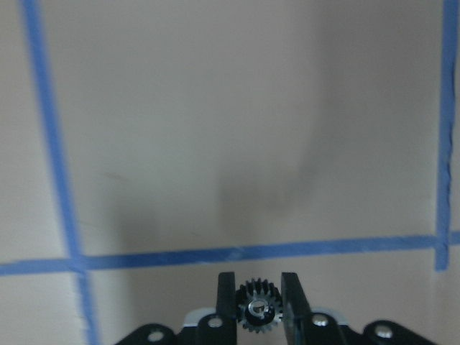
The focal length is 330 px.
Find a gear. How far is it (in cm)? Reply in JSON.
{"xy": [259, 303], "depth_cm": 15.0}
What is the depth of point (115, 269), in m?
0.220
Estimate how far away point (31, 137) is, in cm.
20.4
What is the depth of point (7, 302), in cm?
22.2
